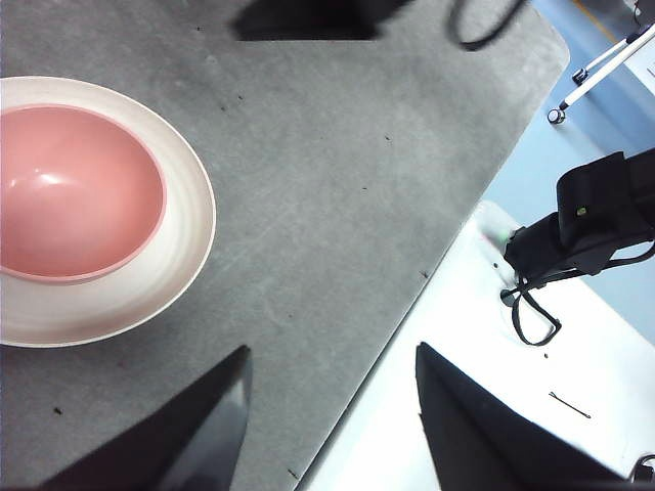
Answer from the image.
Query: Depth to the point at x=365, y=286, please.
Result: 42.5 cm
Query: distance from camera to the point at x=78, y=16?
Result: 39.9 cm
Query: Is the point at x=352, y=405 set back farther from the camera than the point at x=404, y=197? True or false?
Result: false
Query: What's the range from the camera to the point at x=164, y=414?
Result: 8.6 cm
Query: Give the depth of the point at x=509, y=359 relative to the camera.
Result: 46.5 cm
